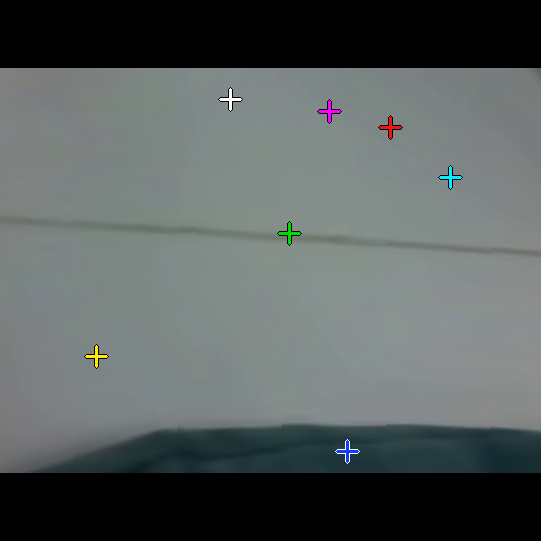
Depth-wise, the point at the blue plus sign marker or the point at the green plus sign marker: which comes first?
point at the blue plus sign marker
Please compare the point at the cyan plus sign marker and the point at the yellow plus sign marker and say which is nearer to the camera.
point at the yellow plus sign marker
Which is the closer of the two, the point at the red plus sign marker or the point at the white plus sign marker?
point at the white plus sign marker
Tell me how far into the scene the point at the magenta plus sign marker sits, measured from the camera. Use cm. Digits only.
67.9
